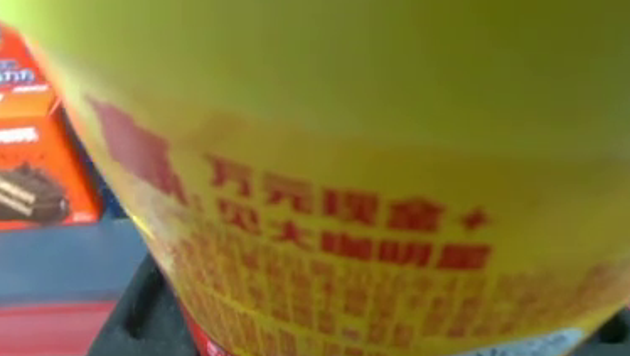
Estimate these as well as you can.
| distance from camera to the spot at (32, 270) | 37.5 cm |
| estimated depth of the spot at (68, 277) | 37.0 cm |
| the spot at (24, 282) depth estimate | 36.8 cm |
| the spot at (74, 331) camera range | 35.9 cm |
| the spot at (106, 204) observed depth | 39.7 cm |
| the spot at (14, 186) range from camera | 38.1 cm |
